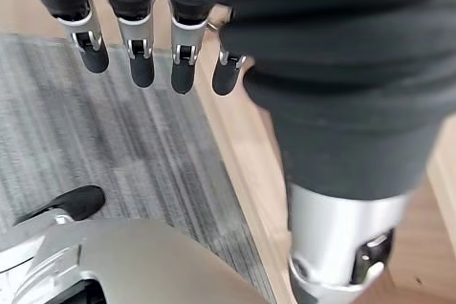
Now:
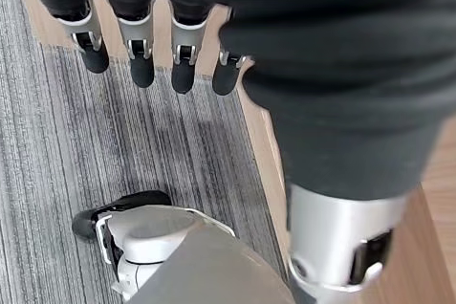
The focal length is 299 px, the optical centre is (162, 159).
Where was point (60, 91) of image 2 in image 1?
[26, 76]
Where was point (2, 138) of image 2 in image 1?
out of view
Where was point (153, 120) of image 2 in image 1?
[114, 93]
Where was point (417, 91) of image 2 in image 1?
on the gripper
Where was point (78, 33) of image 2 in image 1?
on the gripper
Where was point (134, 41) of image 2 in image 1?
on the gripper
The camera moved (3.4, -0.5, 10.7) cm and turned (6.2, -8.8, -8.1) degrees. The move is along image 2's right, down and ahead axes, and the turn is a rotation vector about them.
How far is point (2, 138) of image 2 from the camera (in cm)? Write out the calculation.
Same point in image 1: out of view, so can't triangulate
Depth by eye ≈ 53.8 cm
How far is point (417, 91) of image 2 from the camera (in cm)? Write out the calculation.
Same point in image 1: it moves with the camera, so can't triangulate
Depth by eye ≈ 5.0 cm
